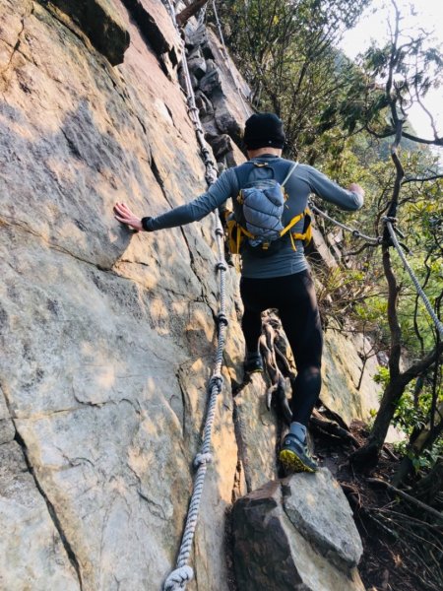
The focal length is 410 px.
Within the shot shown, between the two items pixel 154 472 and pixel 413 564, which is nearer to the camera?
pixel 154 472

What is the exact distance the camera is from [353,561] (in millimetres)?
2250

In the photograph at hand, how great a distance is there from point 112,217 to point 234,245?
0.85 m

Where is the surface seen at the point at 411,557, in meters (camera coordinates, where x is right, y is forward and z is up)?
(1.47, 3.19, -2.02)

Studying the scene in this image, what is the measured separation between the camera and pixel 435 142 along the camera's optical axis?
415 cm

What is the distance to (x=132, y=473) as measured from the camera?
1861 millimetres

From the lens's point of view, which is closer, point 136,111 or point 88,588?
point 88,588

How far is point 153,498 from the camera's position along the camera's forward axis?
6.19 feet

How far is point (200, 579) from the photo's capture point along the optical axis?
1.92 metres

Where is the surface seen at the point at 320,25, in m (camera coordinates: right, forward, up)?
(2.64, 10.98, 7.21)

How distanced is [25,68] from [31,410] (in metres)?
2.11

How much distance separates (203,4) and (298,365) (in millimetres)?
8835

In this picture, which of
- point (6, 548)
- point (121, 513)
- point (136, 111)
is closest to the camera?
point (6, 548)

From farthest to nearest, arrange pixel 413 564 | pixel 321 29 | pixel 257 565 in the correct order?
1. pixel 321 29
2. pixel 413 564
3. pixel 257 565

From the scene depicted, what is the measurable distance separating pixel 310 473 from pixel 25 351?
1.89 metres

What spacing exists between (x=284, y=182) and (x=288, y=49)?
10.6 metres

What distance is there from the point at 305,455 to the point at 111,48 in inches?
146

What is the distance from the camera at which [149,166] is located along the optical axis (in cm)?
367

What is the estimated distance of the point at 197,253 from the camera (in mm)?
3805

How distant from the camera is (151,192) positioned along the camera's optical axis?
346 centimetres

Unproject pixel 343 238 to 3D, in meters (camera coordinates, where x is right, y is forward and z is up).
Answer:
(3.21, 10.85, 1.49)

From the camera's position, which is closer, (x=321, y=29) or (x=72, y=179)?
(x=72, y=179)

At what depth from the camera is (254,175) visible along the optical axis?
277 cm
